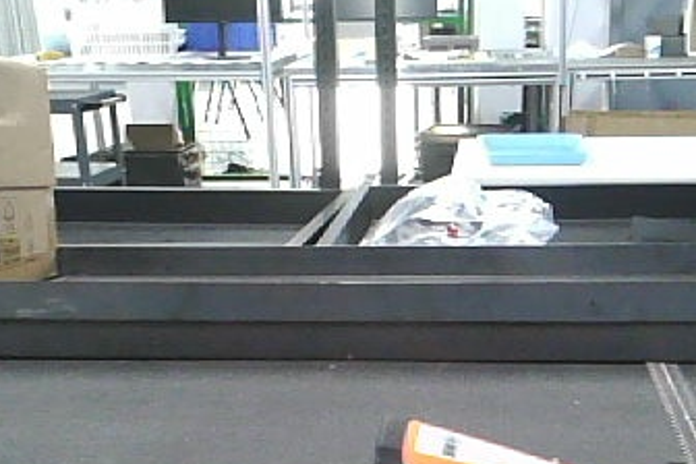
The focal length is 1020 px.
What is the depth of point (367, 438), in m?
0.80
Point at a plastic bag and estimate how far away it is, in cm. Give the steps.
Position in the image: (448, 210)
Opposite edges: (390, 211), (549, 211)
Span in the image = 549 - 390 = 159 px
Physical span ≈ 26.8 cm
Distance = focal length * physical span / span in the image = 1020 * 26.8 / 159 = 171.9 cm
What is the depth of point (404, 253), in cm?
115.1
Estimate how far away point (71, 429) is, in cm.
83.2
